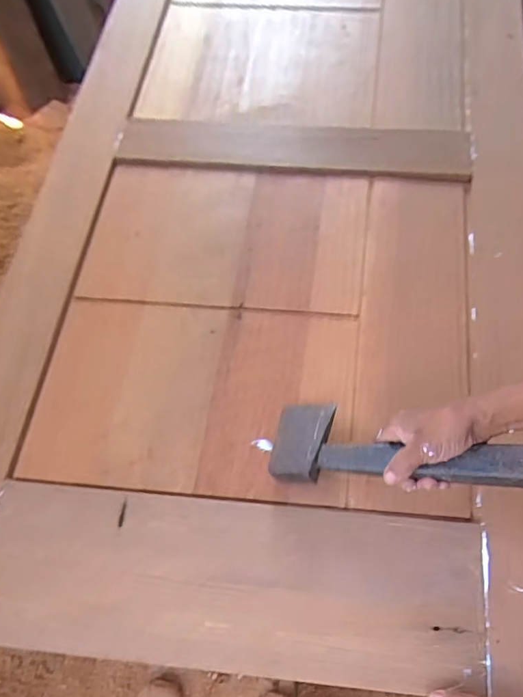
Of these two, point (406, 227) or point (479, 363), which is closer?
point (479, 363)

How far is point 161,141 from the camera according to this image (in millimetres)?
982

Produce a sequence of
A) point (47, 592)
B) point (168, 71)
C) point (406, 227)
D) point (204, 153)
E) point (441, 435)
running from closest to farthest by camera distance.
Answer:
point (441, 435)
point (47, 592)
point (406, 227)
point (204, 153)
point (168, 71)

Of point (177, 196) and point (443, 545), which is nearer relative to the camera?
point (443, 545)

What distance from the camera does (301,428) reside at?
2.134 feet

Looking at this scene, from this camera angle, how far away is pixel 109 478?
64.5 centimetres

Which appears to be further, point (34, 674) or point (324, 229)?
point (324, 229)

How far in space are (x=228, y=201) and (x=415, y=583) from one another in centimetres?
68.0

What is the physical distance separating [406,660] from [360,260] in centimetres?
58.4

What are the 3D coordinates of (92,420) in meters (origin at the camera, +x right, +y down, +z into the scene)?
(-0.226, 0.109, 0.700)

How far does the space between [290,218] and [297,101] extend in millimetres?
284

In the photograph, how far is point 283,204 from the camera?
3.016 feet

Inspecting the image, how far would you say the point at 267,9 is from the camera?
1.23 m

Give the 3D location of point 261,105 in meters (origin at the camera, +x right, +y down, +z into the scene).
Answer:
(0.010, -0.400, 1.042)

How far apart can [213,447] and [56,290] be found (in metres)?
0.36

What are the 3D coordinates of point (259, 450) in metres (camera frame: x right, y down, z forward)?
(0.000, 0.142, 0.652)

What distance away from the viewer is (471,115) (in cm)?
101.7

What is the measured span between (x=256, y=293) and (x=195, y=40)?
0.58m

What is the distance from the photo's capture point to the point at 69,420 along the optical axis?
0.70 m

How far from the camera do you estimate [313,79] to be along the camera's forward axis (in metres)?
1.10

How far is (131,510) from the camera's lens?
2.014ft

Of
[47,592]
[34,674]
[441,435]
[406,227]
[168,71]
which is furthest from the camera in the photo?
[168,71]

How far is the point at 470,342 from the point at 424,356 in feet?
0.24
